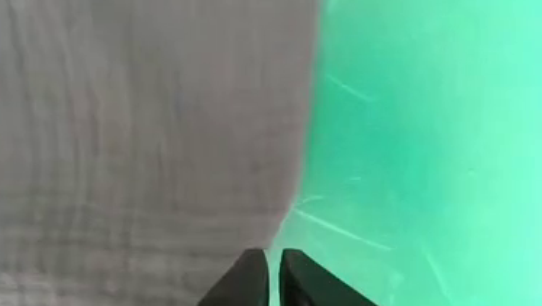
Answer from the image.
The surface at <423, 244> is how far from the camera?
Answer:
Looks like 0.161 meters.
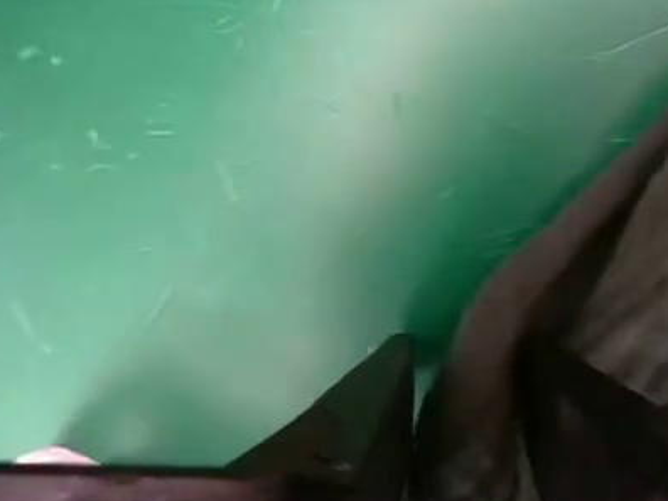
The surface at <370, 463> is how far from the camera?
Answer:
Looks like 0.062 meters.
